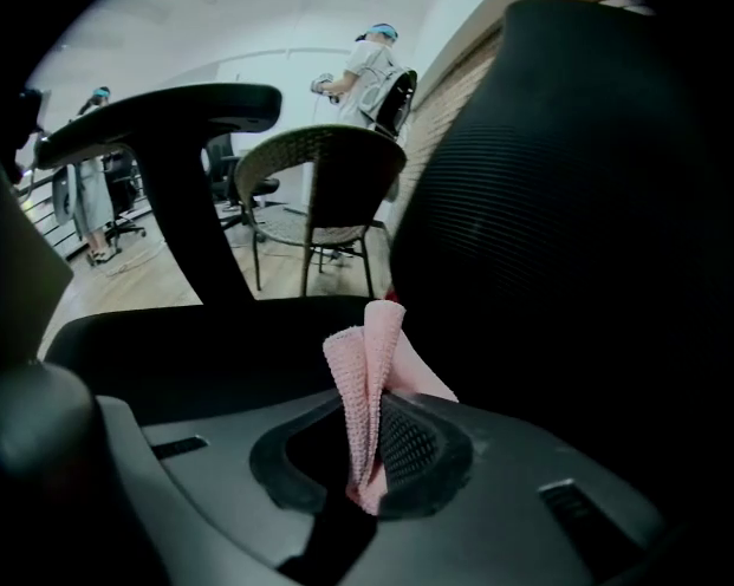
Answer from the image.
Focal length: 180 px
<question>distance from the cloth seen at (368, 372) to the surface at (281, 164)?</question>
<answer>~46.6 centimetres</answer>
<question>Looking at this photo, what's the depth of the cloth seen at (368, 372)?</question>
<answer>~9.5 centimetres</answer>
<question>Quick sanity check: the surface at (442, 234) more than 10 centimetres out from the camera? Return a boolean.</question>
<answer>true</answer>
